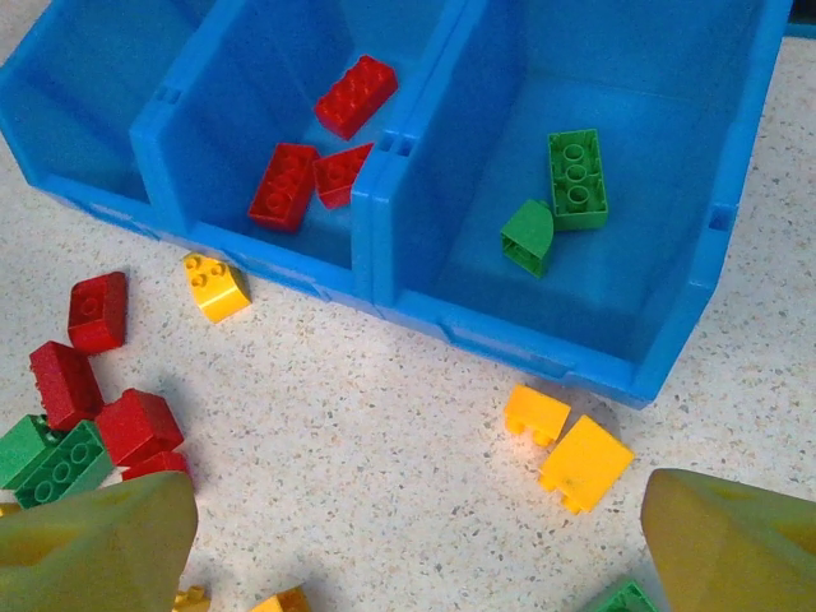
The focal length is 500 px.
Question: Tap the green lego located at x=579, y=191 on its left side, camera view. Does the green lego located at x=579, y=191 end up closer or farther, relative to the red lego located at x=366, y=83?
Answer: farther

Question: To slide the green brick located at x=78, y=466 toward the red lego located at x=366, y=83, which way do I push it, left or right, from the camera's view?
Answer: right

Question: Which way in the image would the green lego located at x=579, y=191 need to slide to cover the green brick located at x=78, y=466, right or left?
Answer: left

